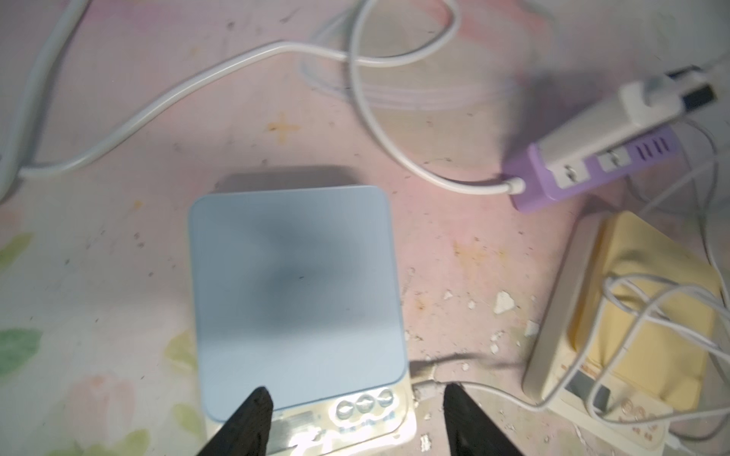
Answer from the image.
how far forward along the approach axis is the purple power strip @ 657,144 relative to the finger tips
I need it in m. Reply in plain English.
The gripper's remaining advance to be level with the purple power strip @ 657,144 is 0.187 meters.
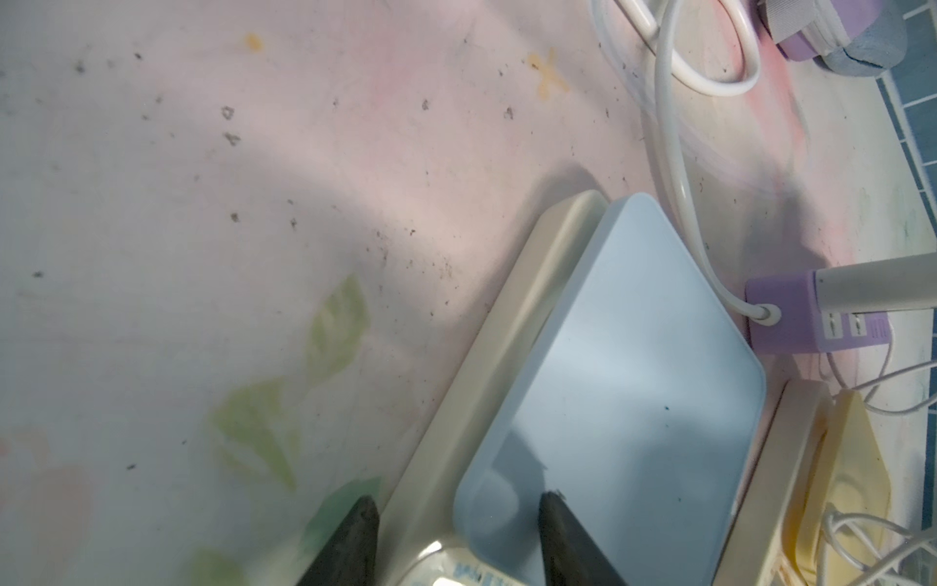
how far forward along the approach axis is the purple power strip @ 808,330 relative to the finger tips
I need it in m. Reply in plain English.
The gripper's remaining advance to be level with the purple power strip @ 808,330 is 0.109 meters.
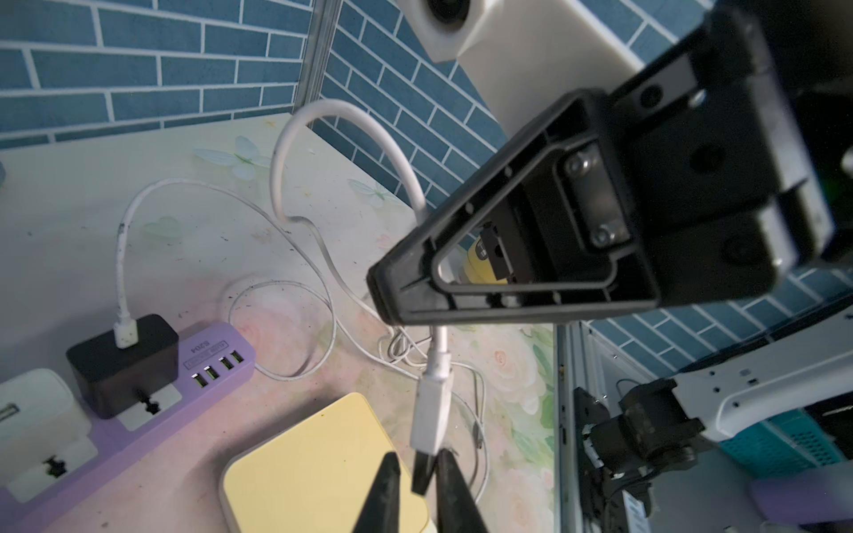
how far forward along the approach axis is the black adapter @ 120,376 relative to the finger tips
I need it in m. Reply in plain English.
The gripper's remaining advance to be level with the black adapter @ 120,376 is 0.074 meters.
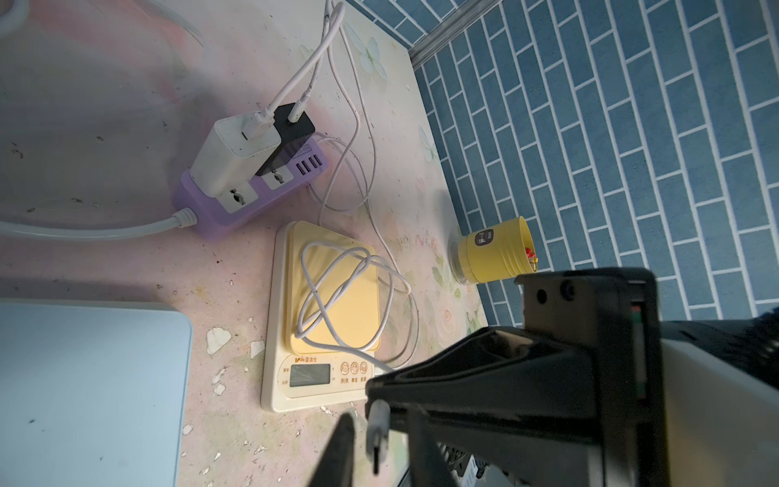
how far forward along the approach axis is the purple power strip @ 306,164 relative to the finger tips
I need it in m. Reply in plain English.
The gripper's remaining advance to be level with the purple power strip @ 306,164 is 0.246 meters.
